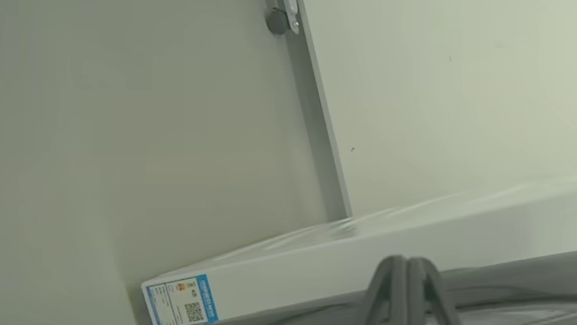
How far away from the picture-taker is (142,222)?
2.302ft

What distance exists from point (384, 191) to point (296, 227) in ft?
0.632

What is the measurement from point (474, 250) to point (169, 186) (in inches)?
18.75

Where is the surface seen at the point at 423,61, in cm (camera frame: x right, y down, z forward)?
(26.4, -20.0, 92.9)

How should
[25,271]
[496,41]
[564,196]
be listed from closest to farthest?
[564,196] → [25,271] → [496,41]

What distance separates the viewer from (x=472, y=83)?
0.878 meters

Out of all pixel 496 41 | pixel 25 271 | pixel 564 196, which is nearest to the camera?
pixel 564 196

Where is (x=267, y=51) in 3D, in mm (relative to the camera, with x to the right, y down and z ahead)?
(-40, -230, 1045)

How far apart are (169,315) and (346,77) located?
23.66 inches

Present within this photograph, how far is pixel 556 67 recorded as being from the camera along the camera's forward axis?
789 mm

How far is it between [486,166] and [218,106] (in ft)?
1.642

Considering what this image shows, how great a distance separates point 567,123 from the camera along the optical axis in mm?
784

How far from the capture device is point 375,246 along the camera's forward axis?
0.467 metres

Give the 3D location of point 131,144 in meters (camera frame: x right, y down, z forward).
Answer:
(-0.208, -0.024, 0.718)

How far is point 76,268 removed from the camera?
0.615 meters

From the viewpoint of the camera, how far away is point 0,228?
55.9cm

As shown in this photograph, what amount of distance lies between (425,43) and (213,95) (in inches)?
16.18

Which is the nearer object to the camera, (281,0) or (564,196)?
(564,196)

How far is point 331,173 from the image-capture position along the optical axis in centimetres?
107.1

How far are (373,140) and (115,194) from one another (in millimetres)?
514

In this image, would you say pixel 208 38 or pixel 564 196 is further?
pixel 208 38

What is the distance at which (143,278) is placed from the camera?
26.97 inches

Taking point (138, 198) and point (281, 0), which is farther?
point (281, 0)
